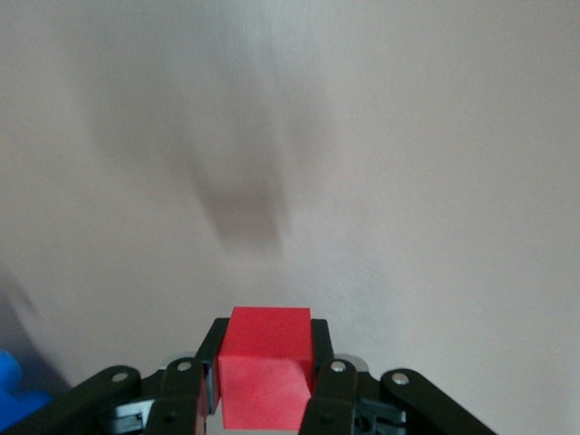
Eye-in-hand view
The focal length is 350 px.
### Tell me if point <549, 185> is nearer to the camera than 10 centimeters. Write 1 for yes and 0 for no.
0

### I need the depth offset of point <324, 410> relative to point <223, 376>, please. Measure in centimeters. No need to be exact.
-3 centimeters

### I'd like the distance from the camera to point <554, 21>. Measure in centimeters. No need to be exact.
18 centimeters

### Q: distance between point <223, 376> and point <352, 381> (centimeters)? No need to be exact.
5 centimeters

